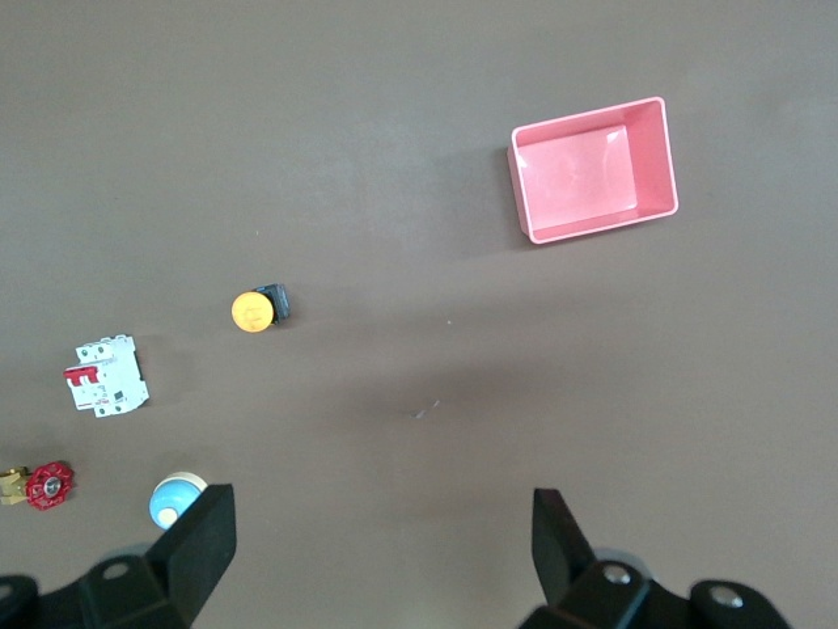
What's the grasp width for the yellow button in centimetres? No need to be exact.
4 cm

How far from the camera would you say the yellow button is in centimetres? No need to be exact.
48 cm

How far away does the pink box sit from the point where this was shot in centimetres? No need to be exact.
54 cm

